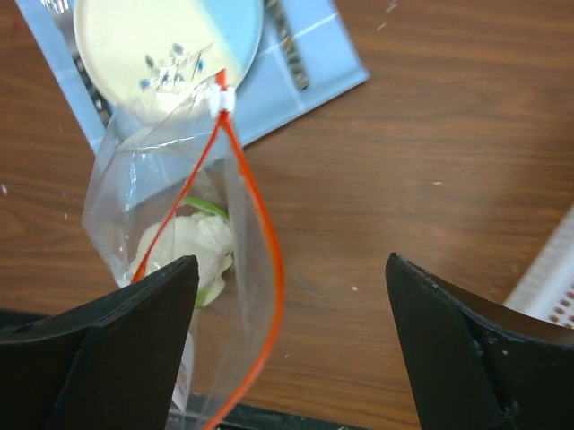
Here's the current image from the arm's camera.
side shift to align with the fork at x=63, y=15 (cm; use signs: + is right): -25
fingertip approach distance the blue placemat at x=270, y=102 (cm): 25
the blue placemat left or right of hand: left
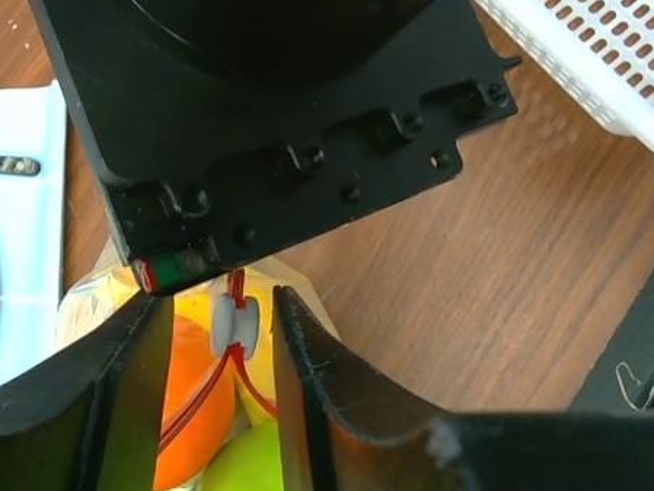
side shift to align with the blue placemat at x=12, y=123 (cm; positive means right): -17
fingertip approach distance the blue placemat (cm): 24
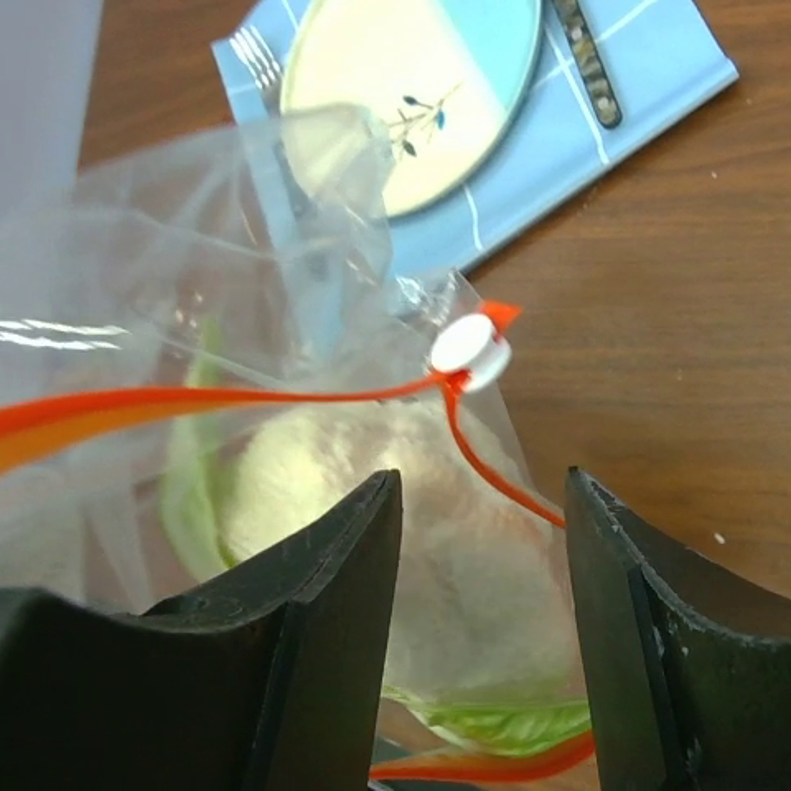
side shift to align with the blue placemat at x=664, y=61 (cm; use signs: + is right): 9
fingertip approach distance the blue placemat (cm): 26
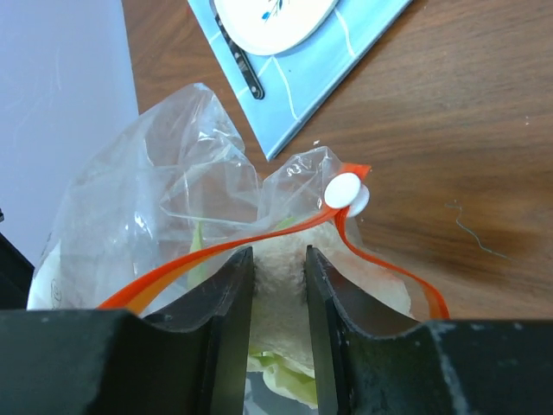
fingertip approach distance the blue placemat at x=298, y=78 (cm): 23
